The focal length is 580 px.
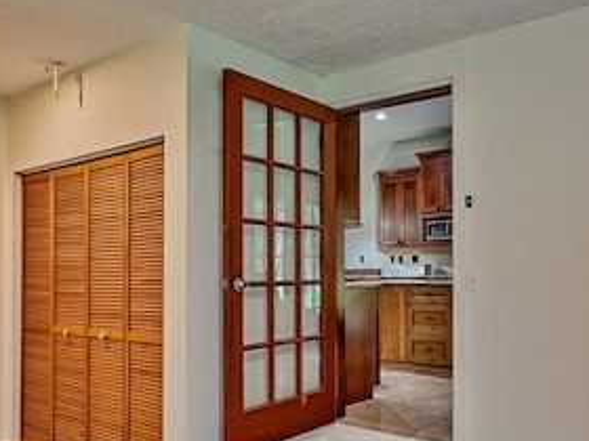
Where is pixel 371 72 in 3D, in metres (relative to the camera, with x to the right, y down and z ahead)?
(0.45, -0.82, 3.28)

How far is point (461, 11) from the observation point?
256 cm

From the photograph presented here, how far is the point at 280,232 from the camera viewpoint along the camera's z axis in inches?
125

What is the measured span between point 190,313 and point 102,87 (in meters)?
1.41

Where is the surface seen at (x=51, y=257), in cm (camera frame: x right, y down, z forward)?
(-146, 25, 384)

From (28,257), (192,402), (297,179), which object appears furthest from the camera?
(28,257)

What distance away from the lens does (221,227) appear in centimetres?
288

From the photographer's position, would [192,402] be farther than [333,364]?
No

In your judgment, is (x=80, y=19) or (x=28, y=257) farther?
(x=28, y=257)

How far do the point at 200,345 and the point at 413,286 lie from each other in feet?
11.0

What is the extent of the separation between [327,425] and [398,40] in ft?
7.01

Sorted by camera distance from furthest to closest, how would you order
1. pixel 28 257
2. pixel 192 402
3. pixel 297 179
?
pixel 28 257 > pixel 297 179 > pixel 192 402

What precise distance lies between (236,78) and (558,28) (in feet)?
4.89

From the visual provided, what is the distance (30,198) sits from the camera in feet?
13.4

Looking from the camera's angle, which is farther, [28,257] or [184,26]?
[28,257]

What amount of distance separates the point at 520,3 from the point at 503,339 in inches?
59.0

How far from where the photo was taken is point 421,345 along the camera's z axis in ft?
18.5

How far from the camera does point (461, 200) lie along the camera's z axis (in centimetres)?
278

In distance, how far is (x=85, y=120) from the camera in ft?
11.4

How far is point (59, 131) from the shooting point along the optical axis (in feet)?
12.1

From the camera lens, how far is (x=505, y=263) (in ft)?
8.51

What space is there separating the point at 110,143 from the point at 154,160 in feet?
1.09

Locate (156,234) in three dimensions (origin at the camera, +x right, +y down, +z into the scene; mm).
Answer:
(-672, 82, 3078)
